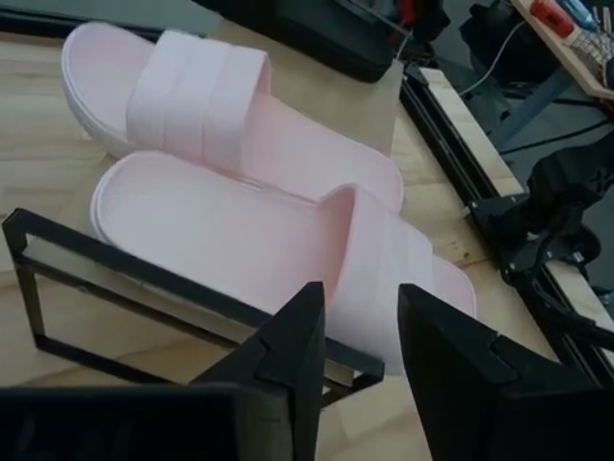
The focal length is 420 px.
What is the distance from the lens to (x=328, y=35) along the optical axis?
1.337 feet

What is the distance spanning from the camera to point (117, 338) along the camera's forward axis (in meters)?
0.353

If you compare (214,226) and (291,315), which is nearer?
(291,315)

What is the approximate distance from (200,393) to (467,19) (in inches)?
120.04

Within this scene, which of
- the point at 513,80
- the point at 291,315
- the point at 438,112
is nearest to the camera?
the point at 291,315

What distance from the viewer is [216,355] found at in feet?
1.238

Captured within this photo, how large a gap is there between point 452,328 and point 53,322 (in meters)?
0.355

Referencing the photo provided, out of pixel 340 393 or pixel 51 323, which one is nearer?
pixel 340 393

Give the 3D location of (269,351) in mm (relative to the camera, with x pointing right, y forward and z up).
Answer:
(-6, 69, -20)

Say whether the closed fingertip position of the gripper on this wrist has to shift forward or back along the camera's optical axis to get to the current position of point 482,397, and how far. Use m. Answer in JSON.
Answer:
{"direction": "back", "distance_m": 0.049}

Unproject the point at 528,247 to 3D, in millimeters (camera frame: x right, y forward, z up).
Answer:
(338, 614, -26)

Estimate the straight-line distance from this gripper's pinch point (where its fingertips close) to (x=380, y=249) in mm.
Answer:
137

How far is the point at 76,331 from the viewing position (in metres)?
0.343

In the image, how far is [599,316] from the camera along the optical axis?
64.2 centimetres

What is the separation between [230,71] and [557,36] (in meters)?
1.982

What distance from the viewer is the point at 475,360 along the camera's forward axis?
6.4 cm

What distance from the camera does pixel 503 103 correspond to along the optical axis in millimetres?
2725

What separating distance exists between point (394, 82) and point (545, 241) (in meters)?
0.333

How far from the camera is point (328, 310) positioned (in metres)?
0.213

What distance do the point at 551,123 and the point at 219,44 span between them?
131.51 inches

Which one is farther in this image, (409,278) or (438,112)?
(438,112)

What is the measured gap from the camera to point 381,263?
239 mm

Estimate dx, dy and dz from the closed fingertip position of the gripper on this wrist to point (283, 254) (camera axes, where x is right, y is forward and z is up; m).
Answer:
(-0.028, 0.137, 0.006)

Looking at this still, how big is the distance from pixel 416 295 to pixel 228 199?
177 mm

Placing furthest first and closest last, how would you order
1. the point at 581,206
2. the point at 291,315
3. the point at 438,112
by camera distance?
the point at 438,112
the point at 581,206
the point at 291,315

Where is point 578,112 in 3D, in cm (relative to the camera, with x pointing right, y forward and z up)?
(223.2, 329.2, 97.2)

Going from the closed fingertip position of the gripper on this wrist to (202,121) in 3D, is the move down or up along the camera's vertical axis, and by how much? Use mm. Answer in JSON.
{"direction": "up", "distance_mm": 85}
